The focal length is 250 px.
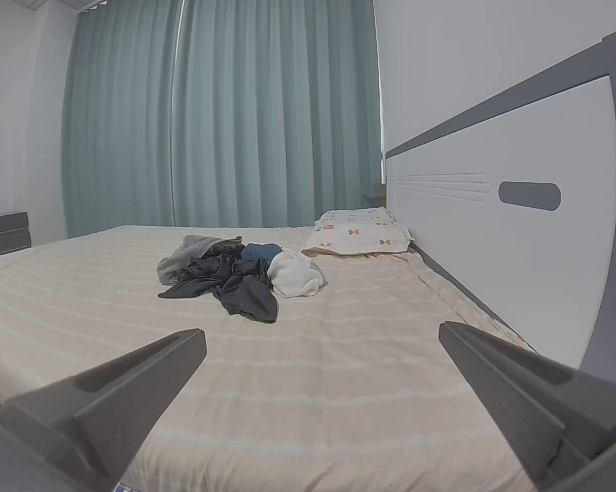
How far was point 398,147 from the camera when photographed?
3.797 ft

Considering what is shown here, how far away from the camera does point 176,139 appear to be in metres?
1.864

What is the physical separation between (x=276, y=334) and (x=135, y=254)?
35.15 inches

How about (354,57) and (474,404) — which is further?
(354,57)

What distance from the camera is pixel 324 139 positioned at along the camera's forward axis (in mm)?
1782

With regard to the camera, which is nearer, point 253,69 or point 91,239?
point 91,239

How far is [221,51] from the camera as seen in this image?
1.640 metres

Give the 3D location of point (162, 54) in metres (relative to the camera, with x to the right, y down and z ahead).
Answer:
(-1.330, -1.633, 1.676)

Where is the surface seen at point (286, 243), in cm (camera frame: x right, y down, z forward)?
(-10.4, -1.3, 122.9)

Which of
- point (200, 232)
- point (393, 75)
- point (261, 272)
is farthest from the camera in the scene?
point (200, 232)

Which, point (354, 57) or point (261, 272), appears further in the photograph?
point (354, 57)

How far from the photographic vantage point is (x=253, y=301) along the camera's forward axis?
2.017ft

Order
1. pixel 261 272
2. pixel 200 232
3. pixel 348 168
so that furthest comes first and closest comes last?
pixel 348 168
pixel 200 232
pixel 261 272

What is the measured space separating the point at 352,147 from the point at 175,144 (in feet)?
4.771

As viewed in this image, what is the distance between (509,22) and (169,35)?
2.577 m

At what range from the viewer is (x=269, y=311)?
0.582 m

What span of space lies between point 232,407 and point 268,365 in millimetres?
101

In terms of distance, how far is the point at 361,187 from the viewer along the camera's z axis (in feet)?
6.196

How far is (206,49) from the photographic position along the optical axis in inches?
64.56

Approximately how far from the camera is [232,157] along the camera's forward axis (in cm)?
185.4

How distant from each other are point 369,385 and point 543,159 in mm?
422

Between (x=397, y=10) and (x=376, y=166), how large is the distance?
1.101 m

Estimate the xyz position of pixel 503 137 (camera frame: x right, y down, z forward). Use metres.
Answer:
(0.361, -0.186, 0.366)
